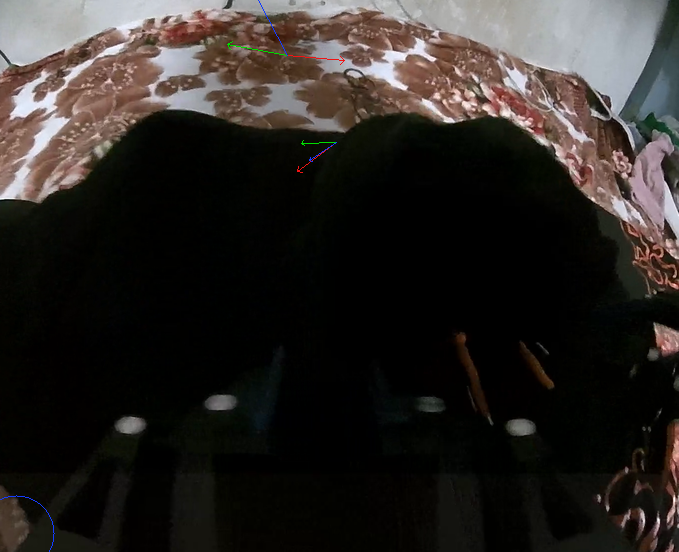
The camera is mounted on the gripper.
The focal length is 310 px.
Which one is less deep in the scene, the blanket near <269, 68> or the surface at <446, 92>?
The blanket near <269, 68> is nearer the lens.
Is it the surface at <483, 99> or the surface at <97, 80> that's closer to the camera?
Looks like the surface at <97, 80>.
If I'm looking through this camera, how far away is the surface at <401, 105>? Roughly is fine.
The depth is 0.40 m.
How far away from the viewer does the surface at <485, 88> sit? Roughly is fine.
The camera is 0.49 m from the surface at <485, 88>.
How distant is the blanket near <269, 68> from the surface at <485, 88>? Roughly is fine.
They're about 0.43 m apart.
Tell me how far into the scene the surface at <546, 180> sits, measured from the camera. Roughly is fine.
I'd estimate 0.13 m.
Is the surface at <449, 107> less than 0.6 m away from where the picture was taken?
yep
